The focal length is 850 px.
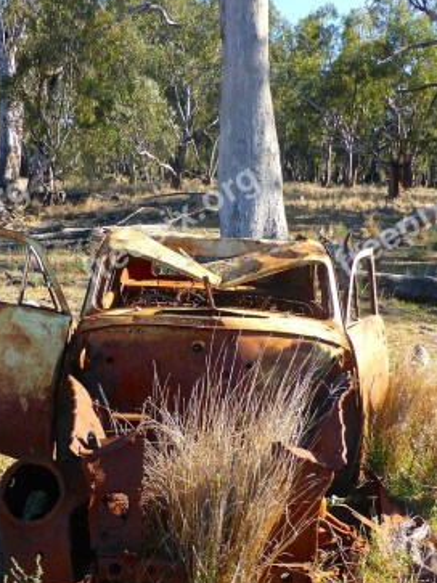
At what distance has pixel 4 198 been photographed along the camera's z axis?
25121 millimetres

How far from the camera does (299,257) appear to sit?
4750 mm

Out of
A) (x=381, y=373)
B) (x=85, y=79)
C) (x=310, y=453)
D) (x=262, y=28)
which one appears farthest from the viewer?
(x=85, y=79)

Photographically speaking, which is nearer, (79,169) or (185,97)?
(79,169)

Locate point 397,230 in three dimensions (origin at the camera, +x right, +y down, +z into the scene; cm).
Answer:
(264, -90, 1251)

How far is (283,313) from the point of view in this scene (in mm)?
4637

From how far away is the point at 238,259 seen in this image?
5.00 m

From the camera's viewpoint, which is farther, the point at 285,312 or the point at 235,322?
the point at 285,312

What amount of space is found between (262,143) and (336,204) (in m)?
16.0

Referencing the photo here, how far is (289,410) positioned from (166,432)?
0.56 meters

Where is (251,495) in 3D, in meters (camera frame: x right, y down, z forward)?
(0.13, 0.81, 3.39)

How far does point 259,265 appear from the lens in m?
4.80

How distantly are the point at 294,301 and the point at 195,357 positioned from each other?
1629 millimetres

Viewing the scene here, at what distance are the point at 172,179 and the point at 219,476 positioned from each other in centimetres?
3305

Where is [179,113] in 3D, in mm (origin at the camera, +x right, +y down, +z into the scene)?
(-1781, -8073, 38152)

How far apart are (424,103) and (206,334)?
34.8 metres

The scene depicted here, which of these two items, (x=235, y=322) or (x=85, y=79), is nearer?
(x=235, y=322)

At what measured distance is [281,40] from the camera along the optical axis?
41111mm

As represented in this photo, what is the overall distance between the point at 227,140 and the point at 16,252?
6982 millimetres

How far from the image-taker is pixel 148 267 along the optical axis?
5.95m

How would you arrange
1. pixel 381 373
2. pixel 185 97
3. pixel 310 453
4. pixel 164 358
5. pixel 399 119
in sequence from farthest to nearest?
pixel 185 97 > pixel 399 119 > pixel 381 373 > pixel 164 358 > pixel 310 453

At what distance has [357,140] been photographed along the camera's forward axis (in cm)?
4431

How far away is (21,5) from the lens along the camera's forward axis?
25178 millimetres
